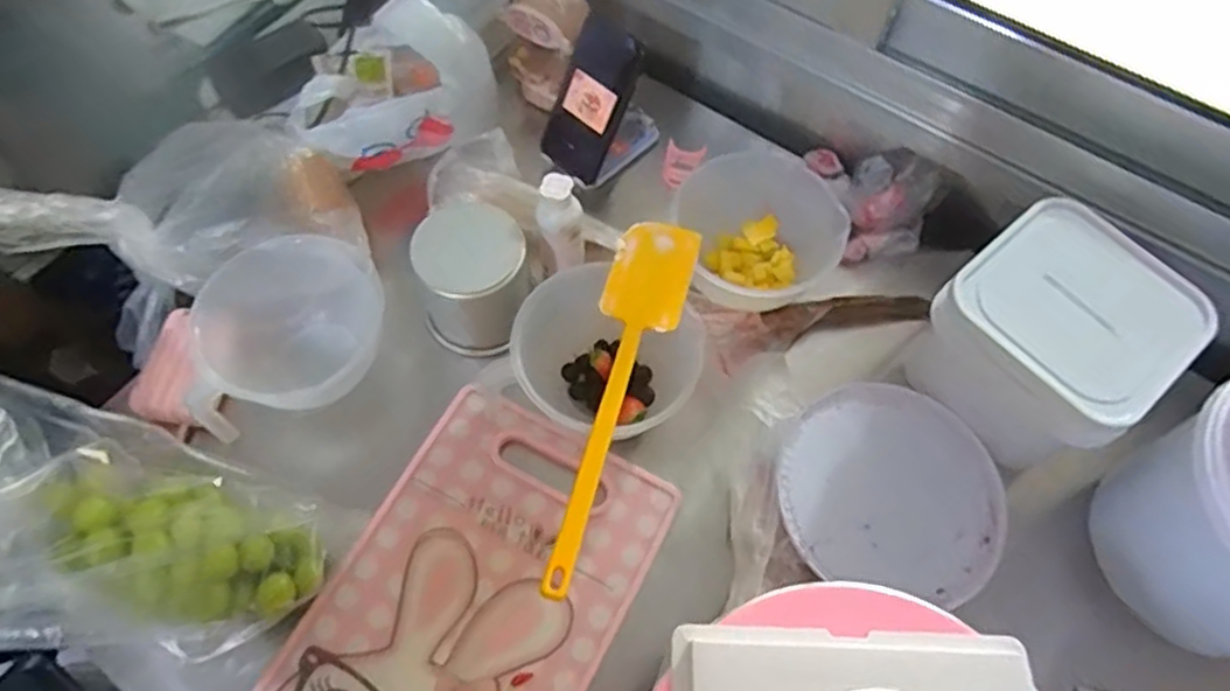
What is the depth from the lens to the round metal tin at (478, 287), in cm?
72.2
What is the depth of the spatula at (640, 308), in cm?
61.6
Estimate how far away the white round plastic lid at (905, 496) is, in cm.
68.6
